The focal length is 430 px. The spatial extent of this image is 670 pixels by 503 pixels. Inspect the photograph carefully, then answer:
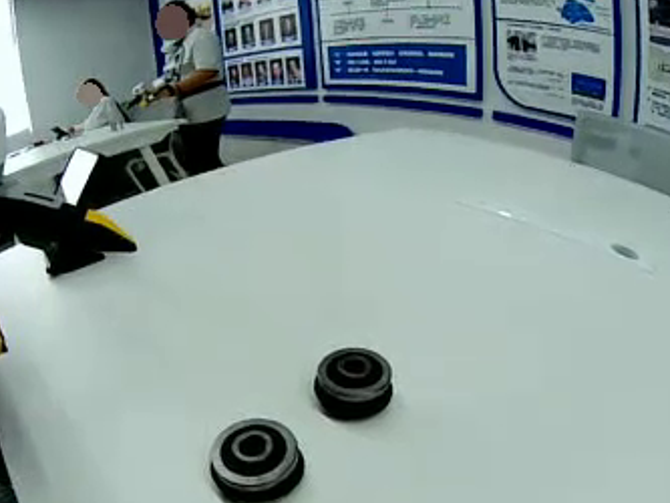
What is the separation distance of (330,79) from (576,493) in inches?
117.20

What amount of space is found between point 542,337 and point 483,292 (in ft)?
0.230

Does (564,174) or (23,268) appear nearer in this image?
(23,268)

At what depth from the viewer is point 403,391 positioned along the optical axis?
240mm

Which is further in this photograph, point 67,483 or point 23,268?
point 23,268

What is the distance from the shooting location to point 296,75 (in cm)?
300.3

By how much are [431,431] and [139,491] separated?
0.514 ft

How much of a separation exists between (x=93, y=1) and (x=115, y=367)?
470.2 centimetres

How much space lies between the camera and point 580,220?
0.542 meters

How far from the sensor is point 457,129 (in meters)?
2.390

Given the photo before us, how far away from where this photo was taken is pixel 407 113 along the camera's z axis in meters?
2.563

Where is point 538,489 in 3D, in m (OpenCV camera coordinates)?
(0.105, 0.111, 0.170)

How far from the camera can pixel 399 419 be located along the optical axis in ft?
0.718

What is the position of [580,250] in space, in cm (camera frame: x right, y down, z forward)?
(28.8, -1.5, 44.4)

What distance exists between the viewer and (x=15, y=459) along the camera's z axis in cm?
17.6

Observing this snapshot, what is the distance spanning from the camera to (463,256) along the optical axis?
414mm

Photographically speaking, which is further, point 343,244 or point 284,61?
point 284,61
